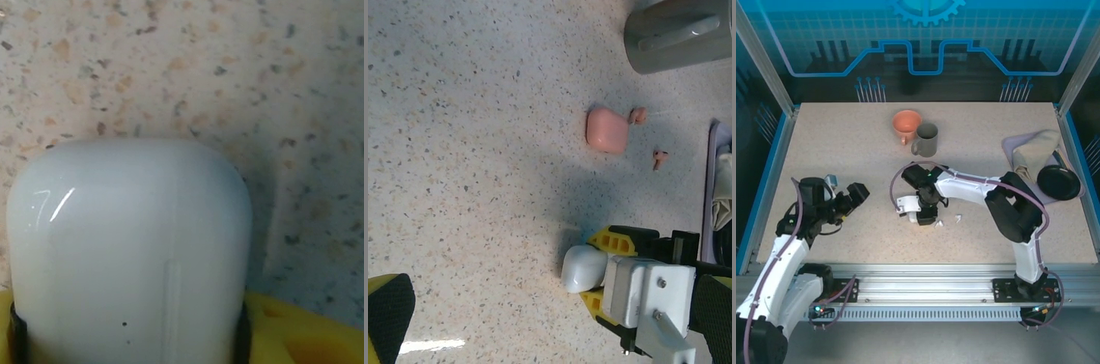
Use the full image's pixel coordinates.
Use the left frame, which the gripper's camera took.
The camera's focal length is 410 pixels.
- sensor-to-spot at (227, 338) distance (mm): 74
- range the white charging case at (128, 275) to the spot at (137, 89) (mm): 41
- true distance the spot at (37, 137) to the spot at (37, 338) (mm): 42
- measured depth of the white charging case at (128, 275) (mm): 67
